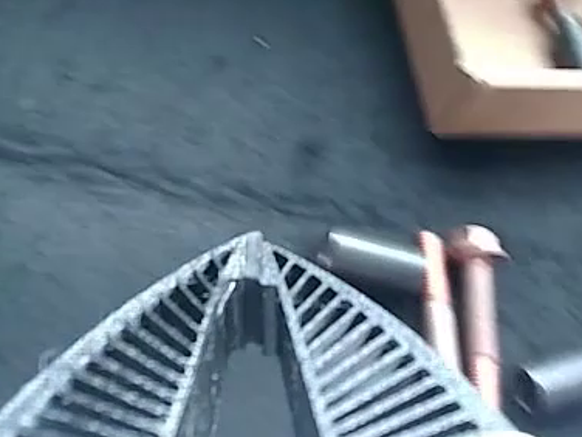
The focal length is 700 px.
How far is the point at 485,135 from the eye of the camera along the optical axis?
287 mm

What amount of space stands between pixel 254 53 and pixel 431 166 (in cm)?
8.4

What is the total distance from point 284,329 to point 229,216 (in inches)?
5.00

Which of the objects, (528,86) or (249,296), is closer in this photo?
(249,296)

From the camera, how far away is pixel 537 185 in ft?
0.939

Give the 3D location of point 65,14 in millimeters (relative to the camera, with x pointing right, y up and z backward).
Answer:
(-85, 77, -264)

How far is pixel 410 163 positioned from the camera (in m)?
0.274

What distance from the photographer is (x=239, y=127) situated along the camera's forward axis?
260 millimetres

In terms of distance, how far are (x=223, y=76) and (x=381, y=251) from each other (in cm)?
9.1

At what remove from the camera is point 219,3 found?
0.940ft

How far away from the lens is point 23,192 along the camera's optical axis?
22.7 centimetres

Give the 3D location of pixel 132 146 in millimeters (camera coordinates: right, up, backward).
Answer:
(-55, 25, -245)

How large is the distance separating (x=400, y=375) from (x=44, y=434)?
4.7cm

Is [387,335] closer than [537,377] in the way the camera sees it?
Yes

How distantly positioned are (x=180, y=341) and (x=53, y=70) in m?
0.172

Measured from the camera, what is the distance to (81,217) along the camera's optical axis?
0.750ft

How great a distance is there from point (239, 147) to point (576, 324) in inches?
5.47

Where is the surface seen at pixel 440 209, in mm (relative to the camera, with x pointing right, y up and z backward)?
(57, 3, -268)

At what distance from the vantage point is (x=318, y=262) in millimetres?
243

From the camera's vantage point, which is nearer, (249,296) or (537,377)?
(249,296)

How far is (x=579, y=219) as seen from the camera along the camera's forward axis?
28.4cm
